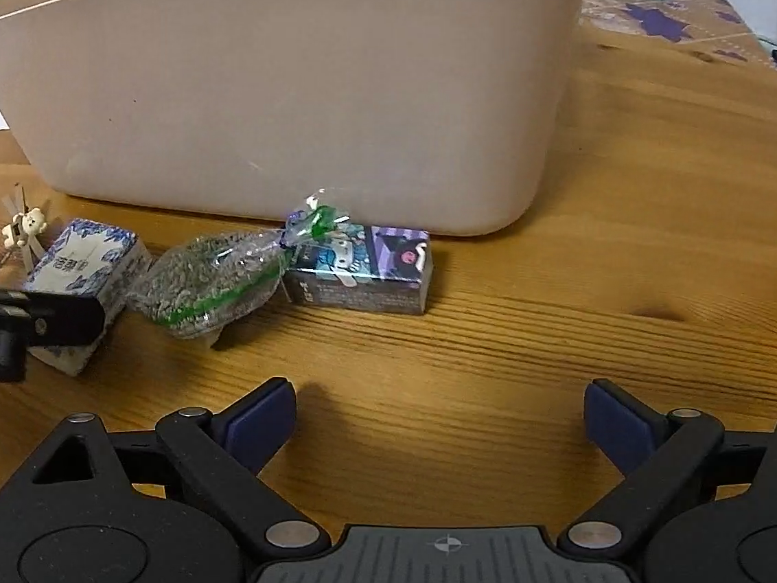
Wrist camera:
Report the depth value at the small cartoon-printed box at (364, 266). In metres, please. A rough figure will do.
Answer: 0.17 metres or so.
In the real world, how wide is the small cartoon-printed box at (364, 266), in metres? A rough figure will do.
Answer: Somewhere near 0.03 metres.
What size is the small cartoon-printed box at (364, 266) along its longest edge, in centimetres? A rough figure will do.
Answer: Probably 5 centimetres.
